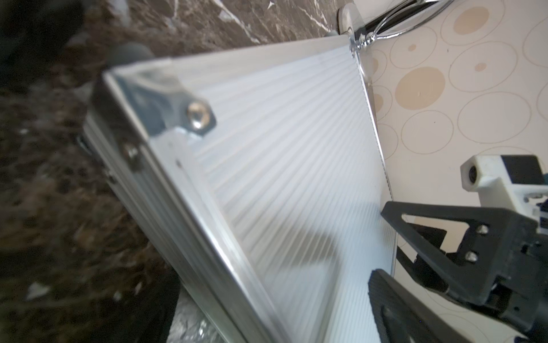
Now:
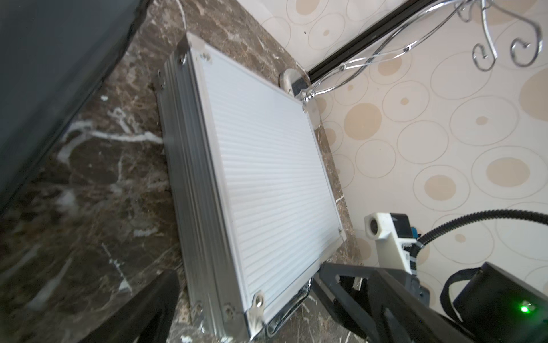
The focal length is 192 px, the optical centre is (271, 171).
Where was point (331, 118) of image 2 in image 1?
[381, 82]
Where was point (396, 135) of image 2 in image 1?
[459, 107]
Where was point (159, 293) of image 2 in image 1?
on the gripper
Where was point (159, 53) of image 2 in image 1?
out of view
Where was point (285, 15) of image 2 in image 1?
out of view
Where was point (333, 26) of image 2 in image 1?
out of view
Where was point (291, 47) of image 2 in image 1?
out of view
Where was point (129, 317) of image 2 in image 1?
on the gripper
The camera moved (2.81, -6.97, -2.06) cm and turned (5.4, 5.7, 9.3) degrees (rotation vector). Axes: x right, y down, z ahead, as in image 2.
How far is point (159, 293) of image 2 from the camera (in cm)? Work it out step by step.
In image 1: it moves with the camera, so can't triangulate
Depth by eye ~ 7.8 cm
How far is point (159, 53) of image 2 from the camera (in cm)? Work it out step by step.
In image 1: out of view, so can't triangulate
Depth by eye ~ 19.9 cm
